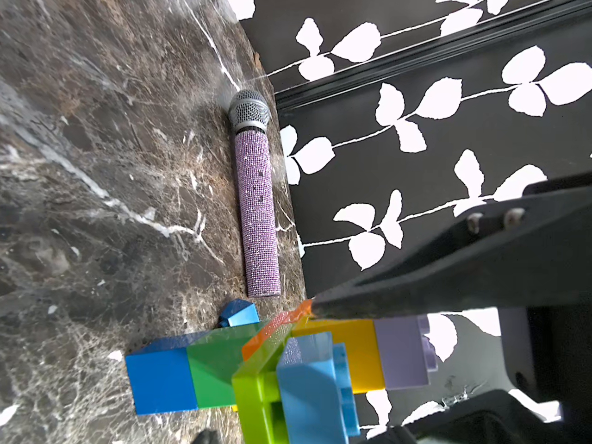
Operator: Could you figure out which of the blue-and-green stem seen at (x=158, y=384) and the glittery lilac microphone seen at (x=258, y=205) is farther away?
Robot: The glittery lilac microphone.
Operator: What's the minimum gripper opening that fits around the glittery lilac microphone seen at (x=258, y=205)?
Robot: 0.039 meters.
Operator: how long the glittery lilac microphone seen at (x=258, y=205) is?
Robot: 0.230 meters.
